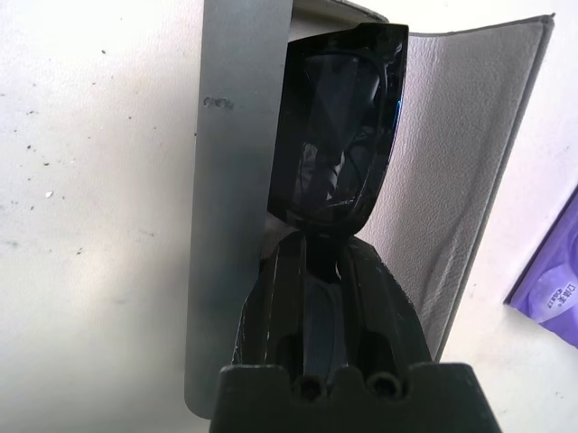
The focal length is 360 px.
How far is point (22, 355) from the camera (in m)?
0.124
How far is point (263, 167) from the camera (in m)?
0.103
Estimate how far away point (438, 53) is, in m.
0.125
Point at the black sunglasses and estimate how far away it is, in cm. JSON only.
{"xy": [339, 135], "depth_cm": 11.2}
